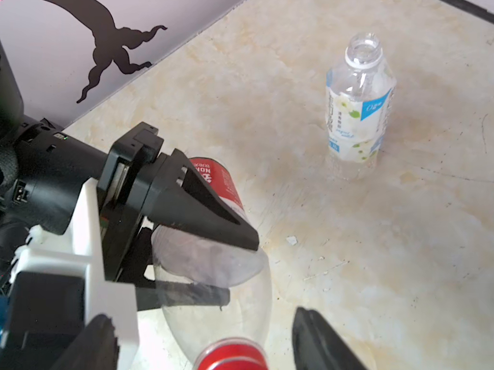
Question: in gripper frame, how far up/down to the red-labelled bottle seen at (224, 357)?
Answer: You'd move 3.9 centimeters down.

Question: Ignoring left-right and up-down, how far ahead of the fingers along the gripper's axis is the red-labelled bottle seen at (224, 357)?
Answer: Roughly 1.7 centimeters ahead of the tips.

